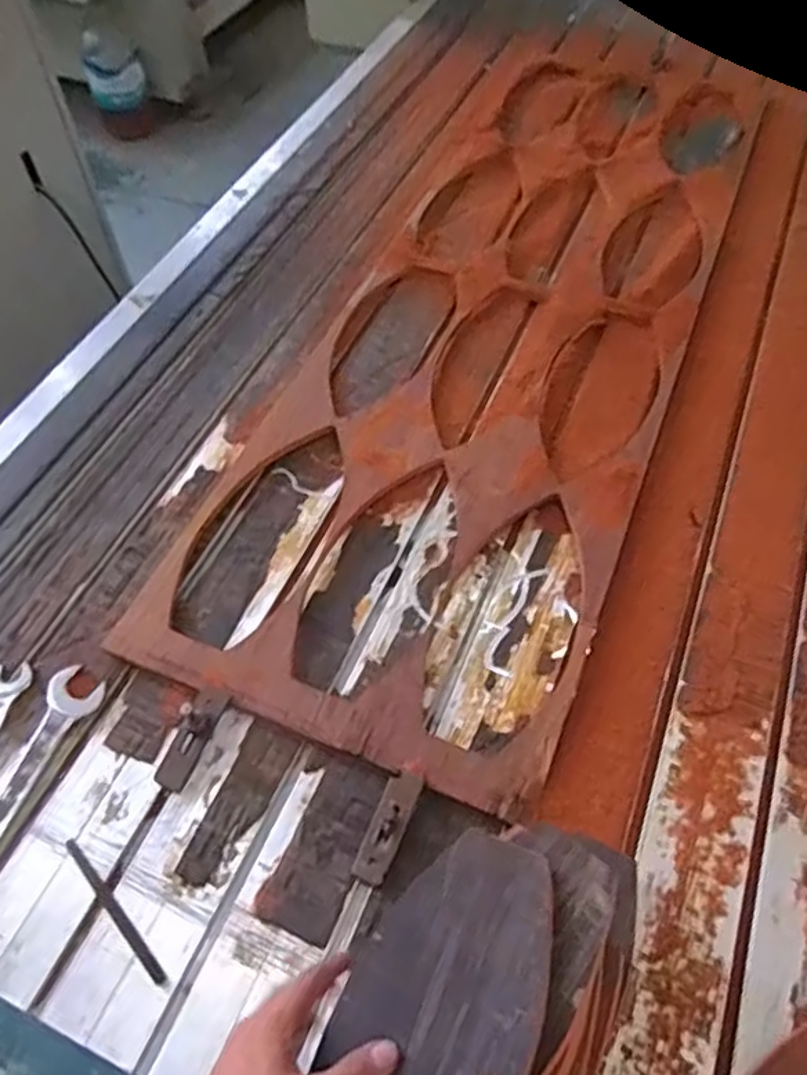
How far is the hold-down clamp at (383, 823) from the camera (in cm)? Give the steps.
Opposite edges: (410, 772), (362, 884)
Real span ≈ 10.6 cm
Span in the image = √((410 - 362)² + (884 - 772)²) = 122 px
Focal length ≈ 770 px
Depth = focal length × real span / span in the image = 770 × 10.6 / 122 = 66.9 cm
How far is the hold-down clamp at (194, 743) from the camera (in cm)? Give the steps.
Opposite edges: (212, 692), (163, 790)
Real span ≈ 10.1 cm
Span in the image = √((212 - 163)² + (790 - 692)²) = 110 px
Depth = focal length × real span / span in the image = 770 × 10.1 / 110 = 70.7 cm
